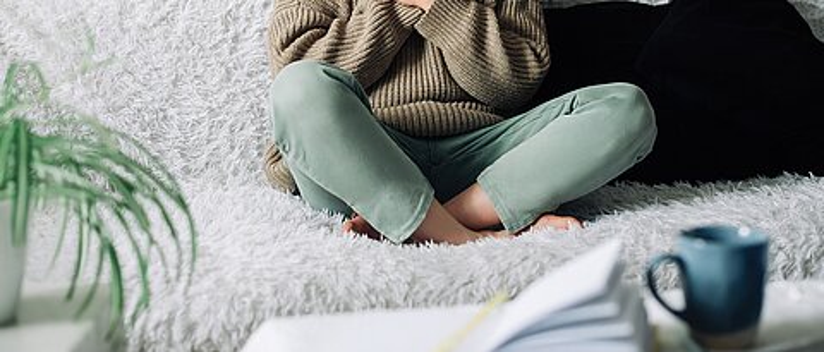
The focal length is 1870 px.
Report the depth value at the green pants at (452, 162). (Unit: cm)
Looks like 308.1 cm.

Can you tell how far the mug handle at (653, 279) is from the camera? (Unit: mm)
2210 mm or so.

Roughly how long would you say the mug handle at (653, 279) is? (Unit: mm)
I'd say 70 mm.

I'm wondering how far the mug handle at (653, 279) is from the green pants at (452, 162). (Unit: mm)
That's roughly 910 mm.

